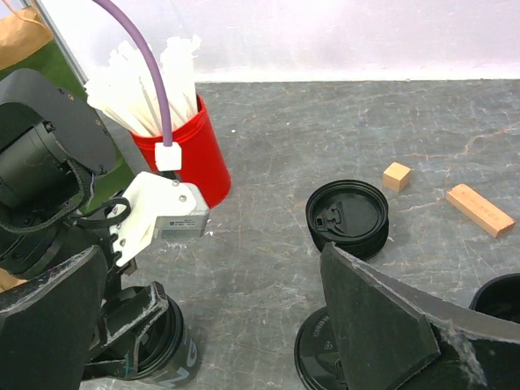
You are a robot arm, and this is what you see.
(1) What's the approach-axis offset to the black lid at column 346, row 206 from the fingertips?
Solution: 21.3cm ahead.
